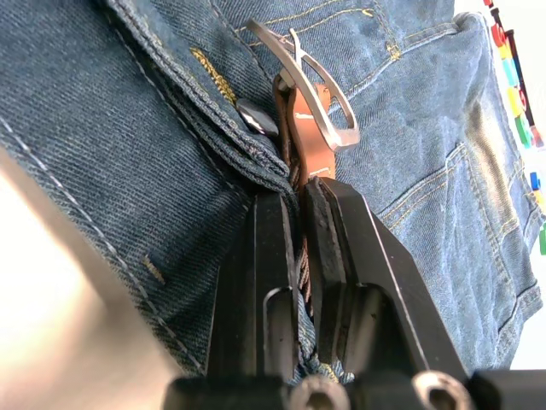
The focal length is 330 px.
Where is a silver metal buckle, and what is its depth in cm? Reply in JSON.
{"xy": [334, 141], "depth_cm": 9.6}
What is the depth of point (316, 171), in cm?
10.0
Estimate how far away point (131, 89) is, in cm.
8.5
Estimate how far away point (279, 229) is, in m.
0.074
